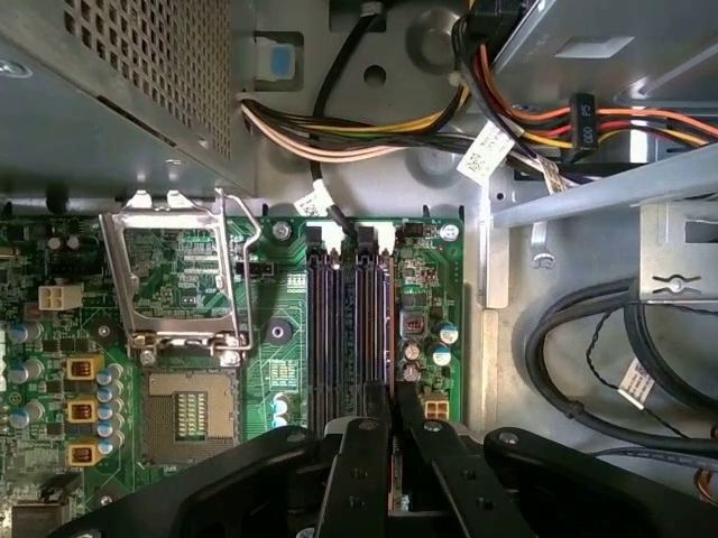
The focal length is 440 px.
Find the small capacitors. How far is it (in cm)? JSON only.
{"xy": [442, 358], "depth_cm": 18.6}
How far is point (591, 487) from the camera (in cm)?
8.6
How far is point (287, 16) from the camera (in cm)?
19.7
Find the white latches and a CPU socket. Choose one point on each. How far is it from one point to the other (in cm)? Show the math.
White latches: at (387, 238), depth ≈ 17.7 cm
CPU socket: at (192, 416), depth ≈ 19.2 cm
Gap across the image ≈ 11.3 cm
Depth gap = 19.2 − 17.7 = 1.5 cm
Total distance = √(gap across the image² + depth gap²) = √(11.3² + 1.5²) = 11.4 cm
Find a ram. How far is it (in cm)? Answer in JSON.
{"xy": [389, 337], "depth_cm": 18.7}
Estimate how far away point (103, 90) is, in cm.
7.6
